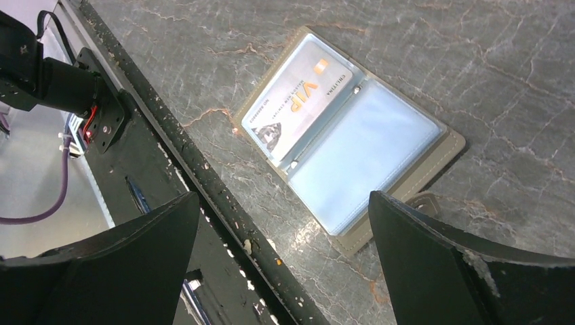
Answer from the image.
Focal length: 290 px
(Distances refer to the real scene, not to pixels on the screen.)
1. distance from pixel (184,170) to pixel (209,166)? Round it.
My estimate is 4 cm.
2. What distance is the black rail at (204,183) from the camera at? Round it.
Close to 29 cm.
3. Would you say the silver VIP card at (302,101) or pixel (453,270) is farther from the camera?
The farther one is the silver VIP card at (302,101).
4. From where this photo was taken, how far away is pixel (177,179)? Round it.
That's 30 cm.
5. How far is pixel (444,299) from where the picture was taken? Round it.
8 cm or so.
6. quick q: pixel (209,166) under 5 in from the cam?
Nope.
